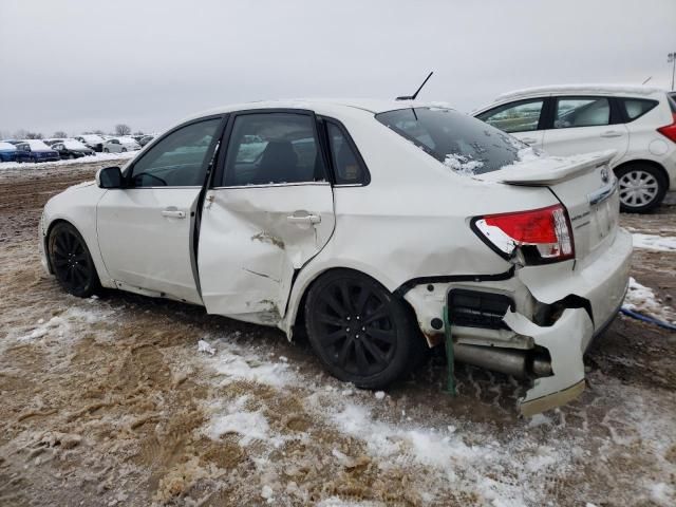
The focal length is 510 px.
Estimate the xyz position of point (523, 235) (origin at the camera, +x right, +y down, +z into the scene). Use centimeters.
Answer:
(83, -8, 230)

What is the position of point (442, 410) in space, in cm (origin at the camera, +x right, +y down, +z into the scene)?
(55, 83, 272)

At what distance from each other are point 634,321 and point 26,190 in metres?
15.4

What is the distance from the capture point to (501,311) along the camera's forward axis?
93.2 inches

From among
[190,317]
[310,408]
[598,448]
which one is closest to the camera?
[598,448]

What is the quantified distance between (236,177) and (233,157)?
156mm

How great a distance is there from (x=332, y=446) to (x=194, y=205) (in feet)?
6.02

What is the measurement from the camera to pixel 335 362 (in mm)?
2982

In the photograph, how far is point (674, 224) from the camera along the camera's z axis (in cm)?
630

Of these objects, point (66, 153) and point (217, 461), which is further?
point (66, 153)

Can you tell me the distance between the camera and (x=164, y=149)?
386cm

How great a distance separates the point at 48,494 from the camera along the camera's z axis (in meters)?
2.30

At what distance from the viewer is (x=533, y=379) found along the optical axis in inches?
93.5

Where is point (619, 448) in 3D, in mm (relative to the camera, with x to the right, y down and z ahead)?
(1283, 888, 2344)

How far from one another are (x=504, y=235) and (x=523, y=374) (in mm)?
673

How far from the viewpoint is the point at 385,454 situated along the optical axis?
2.41 m

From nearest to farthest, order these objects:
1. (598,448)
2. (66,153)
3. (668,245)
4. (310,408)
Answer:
(598,448), (310,408), (668,245), (66,153)

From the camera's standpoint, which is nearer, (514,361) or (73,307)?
(514,361)

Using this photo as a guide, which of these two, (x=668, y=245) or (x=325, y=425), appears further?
(x=668, y=245)

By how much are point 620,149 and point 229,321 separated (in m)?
5.67

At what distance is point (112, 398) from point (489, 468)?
6.95 ft

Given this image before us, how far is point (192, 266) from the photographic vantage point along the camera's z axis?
11.5 ft

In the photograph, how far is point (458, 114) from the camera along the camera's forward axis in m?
3.55
